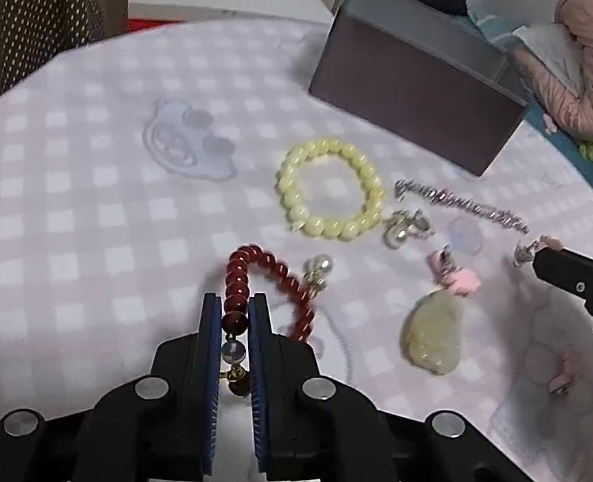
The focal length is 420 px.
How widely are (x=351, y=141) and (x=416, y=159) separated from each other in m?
0.05

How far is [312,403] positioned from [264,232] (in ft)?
0.44

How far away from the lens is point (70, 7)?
1.432ft

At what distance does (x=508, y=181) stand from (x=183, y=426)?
0.31m

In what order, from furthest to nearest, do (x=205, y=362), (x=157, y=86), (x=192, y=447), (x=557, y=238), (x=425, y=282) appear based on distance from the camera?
(x=557, y=238), (x=157, y=86), (x=425, y=282), (x=205, y=362), (x=192, y=447)

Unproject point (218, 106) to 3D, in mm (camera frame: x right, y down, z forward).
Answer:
(-47, -81, 244)

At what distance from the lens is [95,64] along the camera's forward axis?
0.23 meters

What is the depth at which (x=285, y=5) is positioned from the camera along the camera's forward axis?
42.64 inches

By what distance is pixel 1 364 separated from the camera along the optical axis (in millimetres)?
125

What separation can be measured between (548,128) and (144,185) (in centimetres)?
128.4

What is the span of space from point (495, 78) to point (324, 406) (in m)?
0.32

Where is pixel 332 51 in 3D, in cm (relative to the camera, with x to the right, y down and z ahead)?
(2.6, -11.9, 25.0)

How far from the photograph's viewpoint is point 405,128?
277 millimetres

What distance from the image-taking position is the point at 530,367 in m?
0.20

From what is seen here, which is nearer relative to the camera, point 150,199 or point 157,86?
point 150,199

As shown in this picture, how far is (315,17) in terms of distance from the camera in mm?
1080

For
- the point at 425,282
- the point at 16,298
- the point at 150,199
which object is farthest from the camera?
the point at 425,282

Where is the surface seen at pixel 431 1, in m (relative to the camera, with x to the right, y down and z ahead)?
(0.443, -0.713, 1.098)

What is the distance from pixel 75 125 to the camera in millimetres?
201

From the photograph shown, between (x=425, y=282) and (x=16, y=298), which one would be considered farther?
(x=425, y=282)

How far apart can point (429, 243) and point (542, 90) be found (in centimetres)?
129.9

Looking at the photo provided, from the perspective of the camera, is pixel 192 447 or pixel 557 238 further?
pixel 557 238

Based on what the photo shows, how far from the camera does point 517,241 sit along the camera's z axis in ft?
0.86
